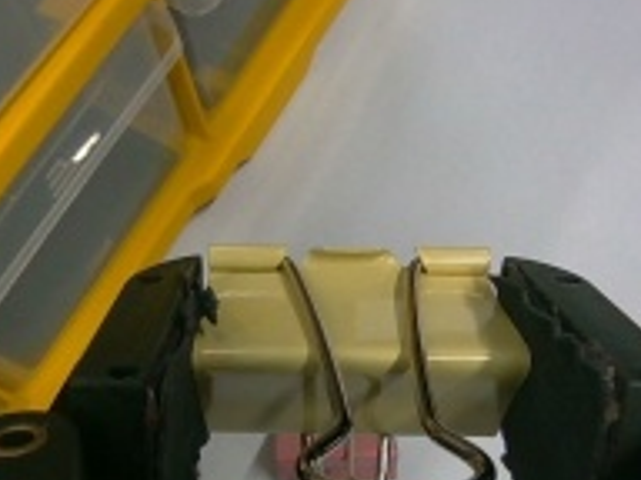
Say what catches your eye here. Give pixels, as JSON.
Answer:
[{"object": "cream binder clip", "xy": [345, 358]}]

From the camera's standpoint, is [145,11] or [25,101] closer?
[25,101]

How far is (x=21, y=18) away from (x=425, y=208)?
0.174 m

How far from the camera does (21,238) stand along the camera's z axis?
0.191 m

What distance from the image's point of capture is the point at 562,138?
12.16 inches

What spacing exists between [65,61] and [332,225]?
13.6 centimetres

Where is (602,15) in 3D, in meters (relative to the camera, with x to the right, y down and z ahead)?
(0.124, -0.098, 0.333)

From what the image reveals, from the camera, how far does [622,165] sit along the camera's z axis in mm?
303

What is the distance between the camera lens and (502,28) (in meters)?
0.332

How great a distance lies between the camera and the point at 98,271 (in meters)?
0.262

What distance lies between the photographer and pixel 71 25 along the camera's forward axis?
0.188 meters

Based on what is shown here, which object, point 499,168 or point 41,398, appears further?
point 499,168

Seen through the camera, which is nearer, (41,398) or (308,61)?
(41,398)

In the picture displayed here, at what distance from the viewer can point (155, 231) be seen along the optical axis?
0.273 meters

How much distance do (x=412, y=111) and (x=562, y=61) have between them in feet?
0.227

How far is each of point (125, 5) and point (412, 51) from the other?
0.530 feet

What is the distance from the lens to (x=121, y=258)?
267mm

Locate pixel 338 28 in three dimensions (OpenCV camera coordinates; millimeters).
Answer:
(8, -95, 336)
